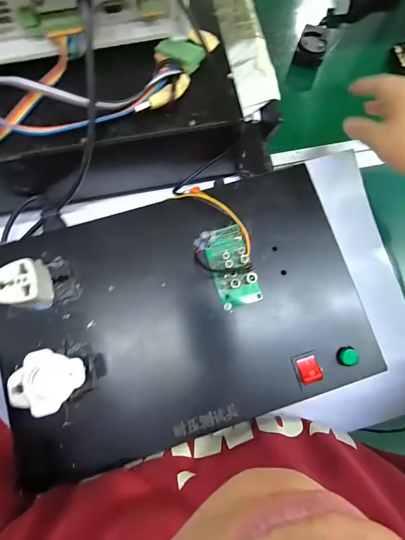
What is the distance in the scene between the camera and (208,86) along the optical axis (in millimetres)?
290

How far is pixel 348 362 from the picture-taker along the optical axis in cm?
29.3

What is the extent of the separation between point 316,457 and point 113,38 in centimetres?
39.6

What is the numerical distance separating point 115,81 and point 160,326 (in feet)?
1.326

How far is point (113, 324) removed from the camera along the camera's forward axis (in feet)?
1.837

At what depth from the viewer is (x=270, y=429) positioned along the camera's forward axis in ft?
0.931

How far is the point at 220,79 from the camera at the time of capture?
0.294 meters

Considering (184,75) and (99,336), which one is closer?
(184,75)

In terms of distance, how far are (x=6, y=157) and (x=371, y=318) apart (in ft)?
1.398

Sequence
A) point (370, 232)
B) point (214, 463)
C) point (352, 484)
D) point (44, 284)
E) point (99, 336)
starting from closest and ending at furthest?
point (352, 484) < point (214, 463) < point (44, 284) < point (370, 232) < point (99, 336)

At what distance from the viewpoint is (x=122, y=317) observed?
565 millimetres

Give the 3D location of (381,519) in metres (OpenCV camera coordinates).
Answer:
(0.108, 0.149, 0.187)

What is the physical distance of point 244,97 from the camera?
1.198ft

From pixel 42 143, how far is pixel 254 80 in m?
0.247

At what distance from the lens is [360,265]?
1.258ft

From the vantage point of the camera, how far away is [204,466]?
25.9cm

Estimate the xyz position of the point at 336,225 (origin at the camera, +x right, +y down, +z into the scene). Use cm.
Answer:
(17.2, -5.7, 39.3)

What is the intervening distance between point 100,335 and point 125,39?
43.4 cm

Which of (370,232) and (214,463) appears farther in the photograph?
(370,232)

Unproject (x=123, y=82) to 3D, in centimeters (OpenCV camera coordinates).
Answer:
(-8.4, -20.2, 33.4)

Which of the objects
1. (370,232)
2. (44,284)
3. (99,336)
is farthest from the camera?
(99,336)

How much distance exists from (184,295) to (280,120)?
0.343 meters

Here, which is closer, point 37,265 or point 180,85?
point 180,85
